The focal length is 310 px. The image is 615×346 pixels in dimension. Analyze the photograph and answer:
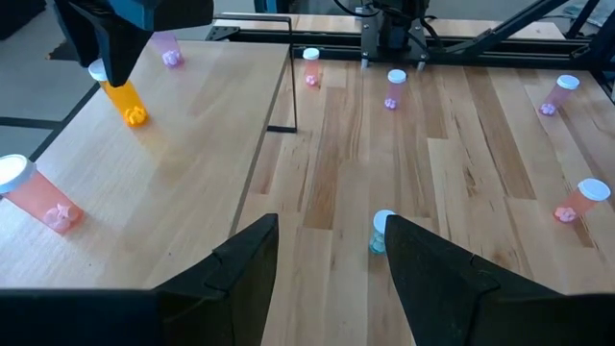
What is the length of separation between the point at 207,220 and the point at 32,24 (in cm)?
347.3

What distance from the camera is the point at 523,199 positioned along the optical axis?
0.409 m

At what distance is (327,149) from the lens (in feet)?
1.556

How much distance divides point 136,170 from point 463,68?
0.584 meters

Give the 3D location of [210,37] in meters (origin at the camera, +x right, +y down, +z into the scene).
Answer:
(-0.208, -0.293, 0.654)

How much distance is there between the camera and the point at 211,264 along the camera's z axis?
6.8cm

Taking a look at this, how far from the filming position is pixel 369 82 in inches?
22.52

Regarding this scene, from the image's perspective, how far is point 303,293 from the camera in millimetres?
344

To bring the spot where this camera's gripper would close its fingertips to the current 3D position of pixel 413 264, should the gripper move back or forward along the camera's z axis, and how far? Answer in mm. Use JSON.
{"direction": "back", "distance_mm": 25}

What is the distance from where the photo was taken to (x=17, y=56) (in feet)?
7.418

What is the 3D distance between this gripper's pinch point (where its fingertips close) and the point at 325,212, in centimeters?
29.8

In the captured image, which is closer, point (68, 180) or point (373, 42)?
point (68, 180)

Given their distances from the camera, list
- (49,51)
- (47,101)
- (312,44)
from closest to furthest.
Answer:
(312,44), (47,101), (49,51)

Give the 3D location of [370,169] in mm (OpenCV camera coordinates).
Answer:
(87, -9, 448)

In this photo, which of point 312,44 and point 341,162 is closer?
point 341,162

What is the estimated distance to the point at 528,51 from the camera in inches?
23.51

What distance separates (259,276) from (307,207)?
33.6cm

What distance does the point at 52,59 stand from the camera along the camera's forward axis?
7.315 feet

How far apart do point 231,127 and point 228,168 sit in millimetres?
51

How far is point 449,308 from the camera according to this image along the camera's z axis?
6.9 centimetres

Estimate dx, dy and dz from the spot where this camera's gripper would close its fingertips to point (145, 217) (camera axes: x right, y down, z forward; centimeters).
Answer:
(-13.6, 1.3, 12.7)

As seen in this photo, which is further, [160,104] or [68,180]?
[160,104]

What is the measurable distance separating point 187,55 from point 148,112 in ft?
0.346

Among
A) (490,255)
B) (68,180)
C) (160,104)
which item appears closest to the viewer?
(68,180)

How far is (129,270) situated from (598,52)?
776 millimetres

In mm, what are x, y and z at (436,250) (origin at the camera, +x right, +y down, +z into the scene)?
(32, 19, 77)

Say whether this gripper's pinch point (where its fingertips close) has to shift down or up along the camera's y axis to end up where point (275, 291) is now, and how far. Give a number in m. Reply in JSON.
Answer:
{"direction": "down", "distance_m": 0.110}
